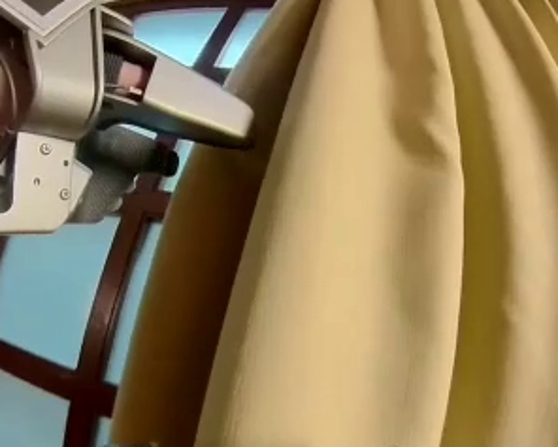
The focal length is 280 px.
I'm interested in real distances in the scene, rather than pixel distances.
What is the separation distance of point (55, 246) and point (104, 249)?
0.302ft

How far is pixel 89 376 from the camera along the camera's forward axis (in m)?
0.28

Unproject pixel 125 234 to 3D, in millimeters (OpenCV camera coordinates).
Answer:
(-203, 7, 355)

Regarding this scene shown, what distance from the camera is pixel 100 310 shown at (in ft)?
1.02

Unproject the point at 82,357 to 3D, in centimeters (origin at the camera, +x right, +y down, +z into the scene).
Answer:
(-25.3, 15.5, 28.6)

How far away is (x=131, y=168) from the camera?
0.16m

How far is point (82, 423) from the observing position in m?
0.25

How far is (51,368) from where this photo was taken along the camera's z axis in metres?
0.28

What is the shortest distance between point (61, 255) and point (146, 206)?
0.15m

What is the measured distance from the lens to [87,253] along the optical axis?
1.143 ft

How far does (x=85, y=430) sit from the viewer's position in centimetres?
24.5

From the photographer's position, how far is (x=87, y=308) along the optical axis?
31.6cm

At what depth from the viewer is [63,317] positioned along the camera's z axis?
1.018ft

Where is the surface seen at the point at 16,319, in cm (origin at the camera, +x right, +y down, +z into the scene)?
(-38.9, 11.5, 31.0)
